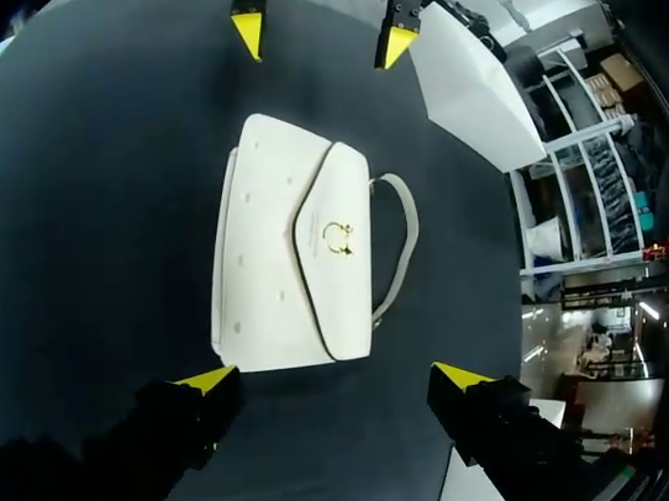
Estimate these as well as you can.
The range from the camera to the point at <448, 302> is 35.4 centimeters.
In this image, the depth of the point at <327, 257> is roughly 20.1 centimeters.
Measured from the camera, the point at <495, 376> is 40.4 centimeters away.
